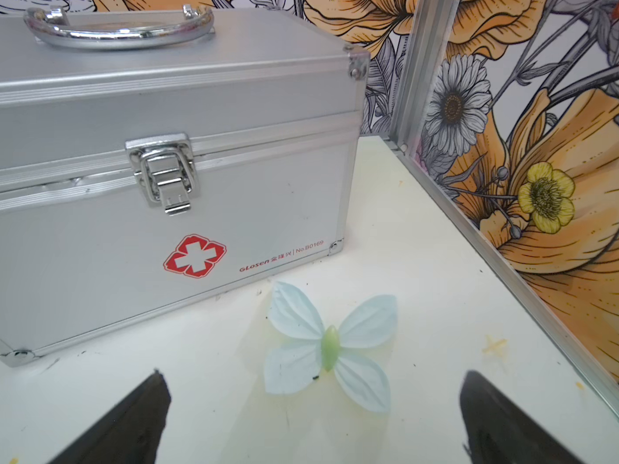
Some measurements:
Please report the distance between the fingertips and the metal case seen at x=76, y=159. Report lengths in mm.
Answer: It measures 146 mm.
